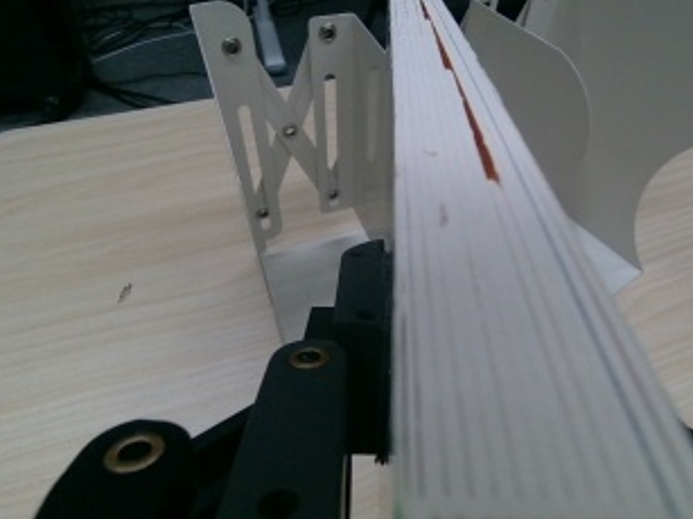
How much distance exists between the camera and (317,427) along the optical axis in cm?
6.9

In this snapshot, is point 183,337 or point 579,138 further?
point 183,337

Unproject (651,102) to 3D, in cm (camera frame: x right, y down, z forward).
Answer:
(18.2, -9.4, 27.9)

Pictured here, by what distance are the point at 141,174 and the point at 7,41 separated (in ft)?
3.71

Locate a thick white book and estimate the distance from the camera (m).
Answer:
(488, 269), 0.068 m

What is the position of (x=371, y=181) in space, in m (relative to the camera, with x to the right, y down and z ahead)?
(0.017, -0.051, 0.321)

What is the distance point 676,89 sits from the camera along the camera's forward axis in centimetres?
26.4

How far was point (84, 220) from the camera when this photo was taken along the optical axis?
372 millimetres

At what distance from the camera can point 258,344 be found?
0.30 m

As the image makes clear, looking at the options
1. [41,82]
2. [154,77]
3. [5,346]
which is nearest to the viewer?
[5,346]

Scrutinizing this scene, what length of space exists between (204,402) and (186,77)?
1509mm

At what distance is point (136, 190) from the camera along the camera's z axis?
1.288 ft

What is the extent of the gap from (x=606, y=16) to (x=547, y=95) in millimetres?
83

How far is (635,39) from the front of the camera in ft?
0.89

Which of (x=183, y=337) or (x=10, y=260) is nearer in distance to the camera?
(x=183, y=337)

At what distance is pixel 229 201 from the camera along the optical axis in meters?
0.38

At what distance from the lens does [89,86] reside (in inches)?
57.36

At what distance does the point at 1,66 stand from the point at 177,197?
1.20m
